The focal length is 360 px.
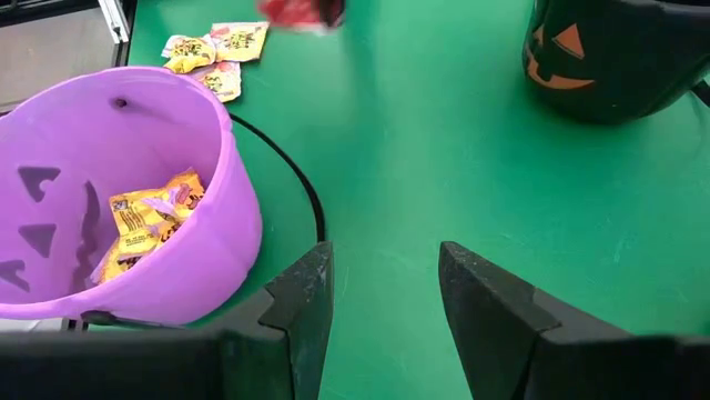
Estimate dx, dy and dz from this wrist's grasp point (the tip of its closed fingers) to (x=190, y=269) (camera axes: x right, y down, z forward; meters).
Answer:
(-0.106, 0.023, 0.101)

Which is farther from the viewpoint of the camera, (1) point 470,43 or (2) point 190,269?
(1) point 470,43

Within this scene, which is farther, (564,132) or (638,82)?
(564,132)

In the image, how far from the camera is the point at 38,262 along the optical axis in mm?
254

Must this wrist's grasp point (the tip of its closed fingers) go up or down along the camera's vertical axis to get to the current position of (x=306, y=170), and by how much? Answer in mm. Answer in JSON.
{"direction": "up", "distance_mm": 46}

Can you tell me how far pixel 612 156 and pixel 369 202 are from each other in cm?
23.7

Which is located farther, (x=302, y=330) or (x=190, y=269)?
(x=190, y=269)

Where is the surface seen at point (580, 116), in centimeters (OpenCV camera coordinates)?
(22.2, -8.0, 35.1)

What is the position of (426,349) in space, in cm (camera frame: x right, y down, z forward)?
(5.5, 11.4, 27.1)

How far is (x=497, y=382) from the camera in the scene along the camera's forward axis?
2.90 inches

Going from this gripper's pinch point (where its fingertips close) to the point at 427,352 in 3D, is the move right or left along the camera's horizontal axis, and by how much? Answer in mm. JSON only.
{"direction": "right", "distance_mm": 45}

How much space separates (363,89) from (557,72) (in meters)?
0.195

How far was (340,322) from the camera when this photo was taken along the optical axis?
0.286 metres

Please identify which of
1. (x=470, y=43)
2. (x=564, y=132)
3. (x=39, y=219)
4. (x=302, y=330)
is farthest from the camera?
(x=470, y=43)

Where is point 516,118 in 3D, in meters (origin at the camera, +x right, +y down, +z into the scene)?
(0.169, -0.083, 0.374)

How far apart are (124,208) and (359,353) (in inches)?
9.47

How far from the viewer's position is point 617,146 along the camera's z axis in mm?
346

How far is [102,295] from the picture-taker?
0.573 ft

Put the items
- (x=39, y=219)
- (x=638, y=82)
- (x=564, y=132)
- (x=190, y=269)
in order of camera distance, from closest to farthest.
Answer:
(x=190, y=269) < (x=39, y=219) < (x=638, y=82) < (x=564, y=132)

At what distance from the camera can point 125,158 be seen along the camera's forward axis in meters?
0.309

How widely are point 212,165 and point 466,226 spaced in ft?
0.766

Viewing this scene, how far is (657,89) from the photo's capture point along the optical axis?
296 millimetres

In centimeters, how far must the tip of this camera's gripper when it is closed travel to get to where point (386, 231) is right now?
21.5

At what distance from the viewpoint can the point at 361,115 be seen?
0.394 metres

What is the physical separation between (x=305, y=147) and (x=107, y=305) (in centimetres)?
23.6

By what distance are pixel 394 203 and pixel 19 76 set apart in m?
0.539

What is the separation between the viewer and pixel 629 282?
11.11 inches
